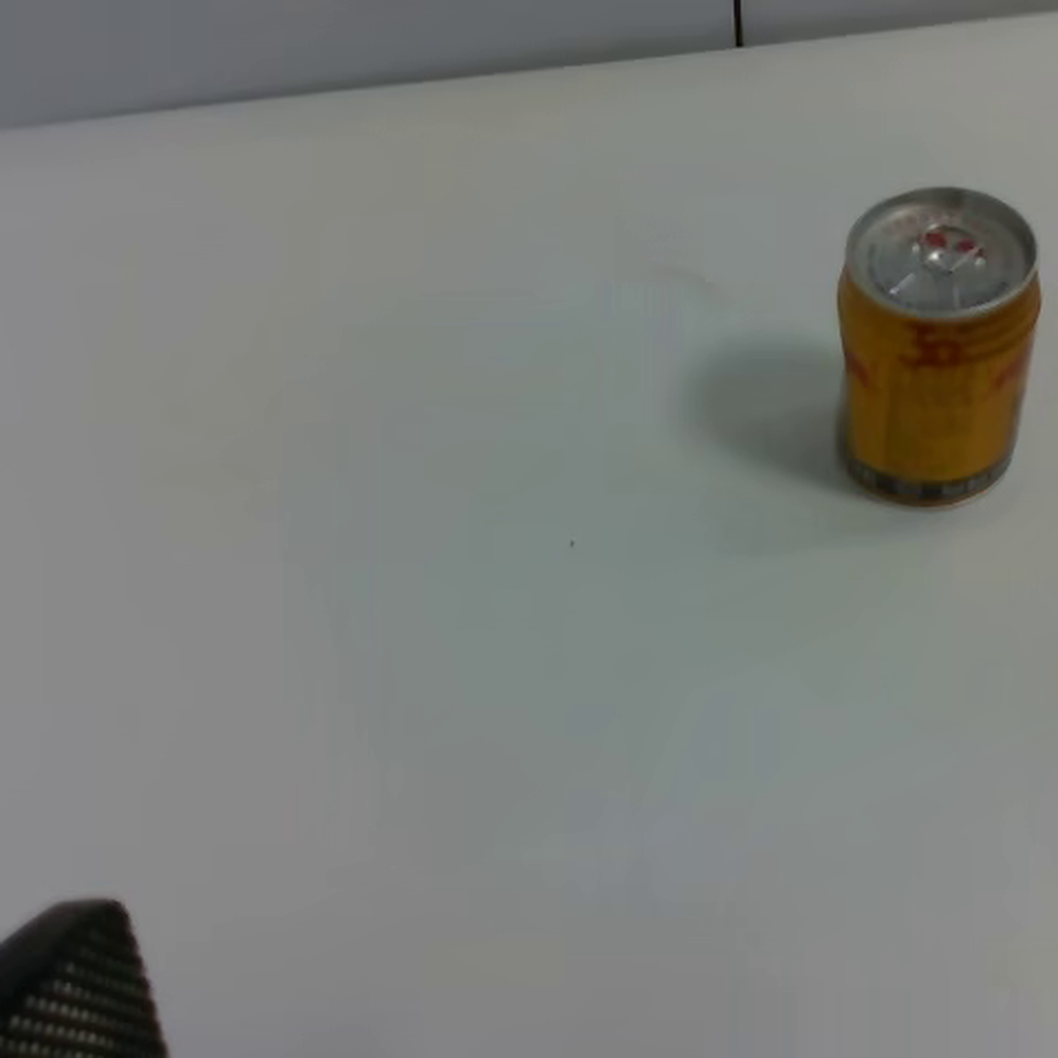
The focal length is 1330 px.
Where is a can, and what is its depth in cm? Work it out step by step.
Location: (937, 287)
Opposite edges: (938, 188), (938, 503)
Apparent size = 503 − 188 = 315 px
Actual size ≈ 10.5 cm
Distance from the camera = focal length × actual size / apparent size = 1330 × 10.5 / 315 = 44.3 cm
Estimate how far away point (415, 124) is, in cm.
62.7
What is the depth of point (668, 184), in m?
0.590
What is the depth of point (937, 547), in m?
0.456
